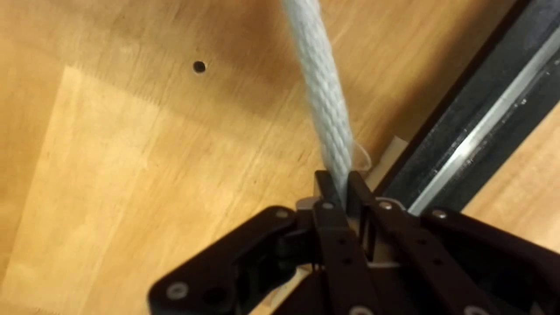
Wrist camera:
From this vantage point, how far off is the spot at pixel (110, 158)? 269 millimetres
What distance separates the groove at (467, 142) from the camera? 226 millimetres
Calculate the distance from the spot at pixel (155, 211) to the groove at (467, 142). 264 millimetres
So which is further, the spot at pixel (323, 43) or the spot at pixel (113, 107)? The spot at pixel (113, 107)
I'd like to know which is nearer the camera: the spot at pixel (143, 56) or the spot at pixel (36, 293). The spot at pixel (143, 56)
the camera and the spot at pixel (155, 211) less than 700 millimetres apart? Yes
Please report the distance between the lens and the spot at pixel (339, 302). 71 millimetres
